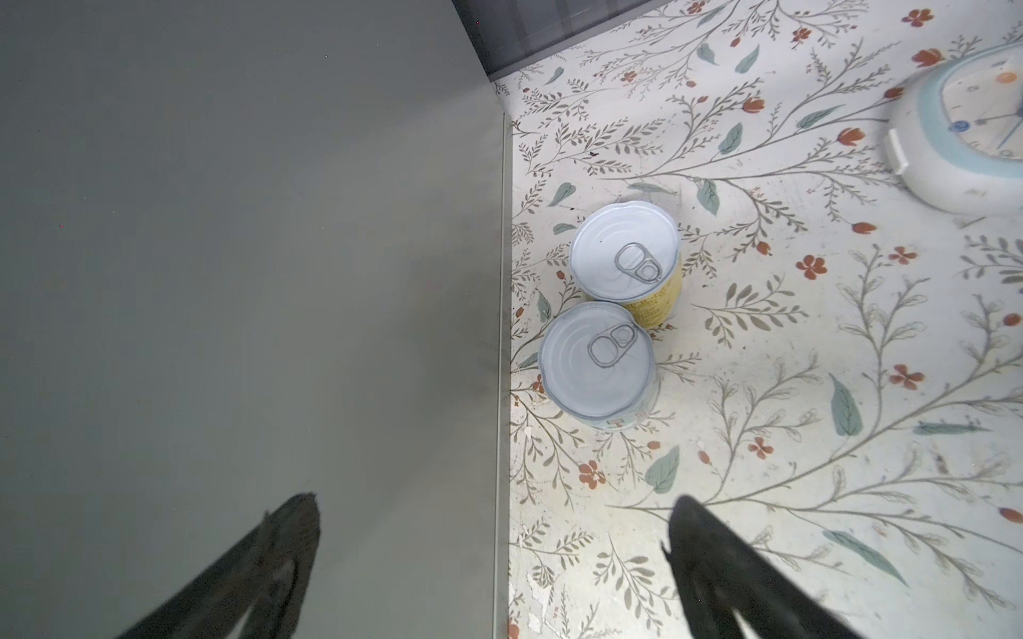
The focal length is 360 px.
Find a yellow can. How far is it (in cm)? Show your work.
Position in the image: (623, 260)
Edge pixels: (607, 301), (660, 209)
Apparent span = √((660 - 607)² + (301 - 209)²) = 106 px
Physical span ≈ 7.2 cm
Distance from the camera = focal length · physical span / apparent span = 360 · 7.2 / 106 = 24.5 cm
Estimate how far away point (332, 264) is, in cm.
16.5
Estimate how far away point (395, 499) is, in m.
0.185
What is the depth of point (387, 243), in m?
0.203
